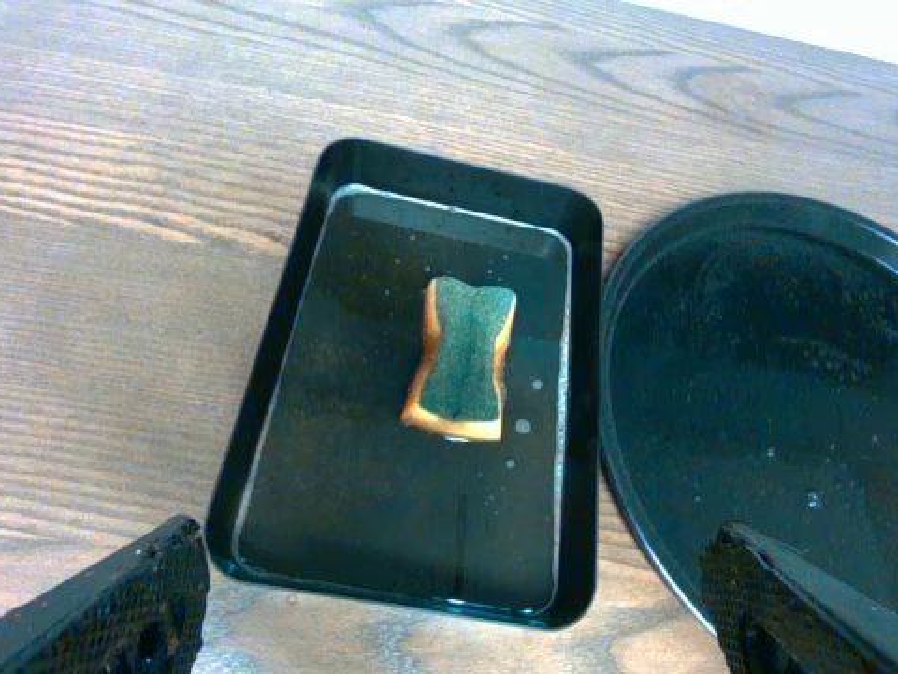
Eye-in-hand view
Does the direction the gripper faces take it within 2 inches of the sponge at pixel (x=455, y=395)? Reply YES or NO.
NO
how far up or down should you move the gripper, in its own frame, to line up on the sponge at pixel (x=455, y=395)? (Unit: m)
0.10 down
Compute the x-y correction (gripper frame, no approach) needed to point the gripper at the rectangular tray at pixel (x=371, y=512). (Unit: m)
0.05 to the left and 0.15 down
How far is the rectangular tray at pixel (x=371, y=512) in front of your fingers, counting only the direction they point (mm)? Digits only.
179
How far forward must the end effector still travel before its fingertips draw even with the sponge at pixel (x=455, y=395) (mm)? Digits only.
215
